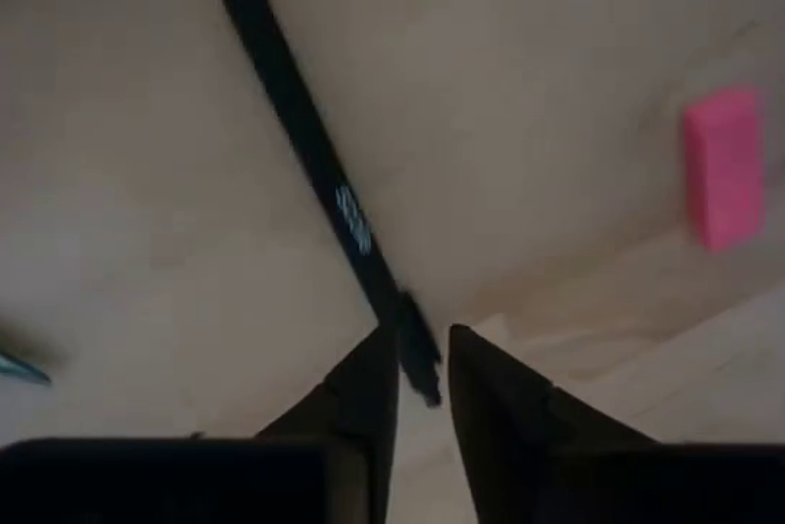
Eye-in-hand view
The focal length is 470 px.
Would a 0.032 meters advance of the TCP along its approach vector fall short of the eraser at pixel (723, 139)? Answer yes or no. Yes
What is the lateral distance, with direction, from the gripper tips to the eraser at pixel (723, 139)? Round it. Looks like 4 inches right.
